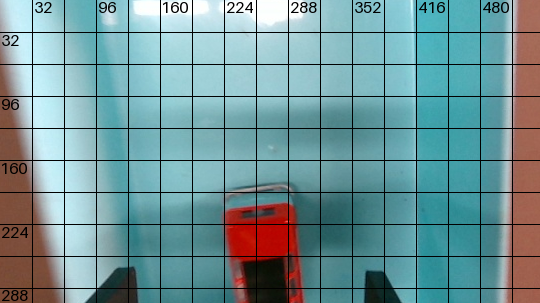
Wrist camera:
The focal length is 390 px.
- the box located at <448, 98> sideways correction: Right: 119 mm.
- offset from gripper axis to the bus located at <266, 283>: Right: 3 mm, then down: 44 mm.
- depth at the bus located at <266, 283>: 252 mm.
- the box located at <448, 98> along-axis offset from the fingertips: 90 mm.
